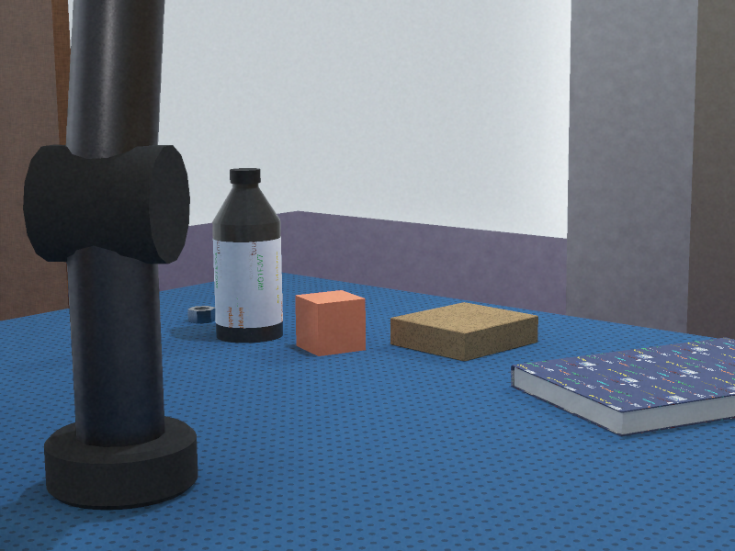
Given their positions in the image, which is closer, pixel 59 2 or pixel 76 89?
pixel 76 89

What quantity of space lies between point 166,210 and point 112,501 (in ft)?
0.593

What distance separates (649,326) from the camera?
3068mm

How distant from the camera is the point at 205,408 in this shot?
3.181 ft

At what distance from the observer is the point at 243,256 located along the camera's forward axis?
1.176 meters

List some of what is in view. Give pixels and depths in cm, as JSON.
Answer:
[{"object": "nut", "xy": [201, 314], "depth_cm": 128.0}, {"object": "block", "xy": [330, 322], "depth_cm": 113.5}]

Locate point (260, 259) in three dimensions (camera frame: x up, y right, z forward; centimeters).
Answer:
(1.6, -10.3, 118.0)

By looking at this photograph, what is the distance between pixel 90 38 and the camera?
74.4 cm

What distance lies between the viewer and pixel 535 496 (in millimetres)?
766

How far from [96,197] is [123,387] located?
0.391 feet

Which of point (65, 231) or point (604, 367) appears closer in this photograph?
point (65, 231)

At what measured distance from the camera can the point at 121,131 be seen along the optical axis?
2.428 ft

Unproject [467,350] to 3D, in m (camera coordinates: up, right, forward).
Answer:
(-0.068, 0.090, 1.108)

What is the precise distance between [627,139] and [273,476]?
93.82 inches

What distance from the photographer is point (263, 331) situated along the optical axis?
1193 mm

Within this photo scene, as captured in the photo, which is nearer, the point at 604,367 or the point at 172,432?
the point at 172,432

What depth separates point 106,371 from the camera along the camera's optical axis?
0.753 m

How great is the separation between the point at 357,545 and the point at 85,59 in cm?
33.4
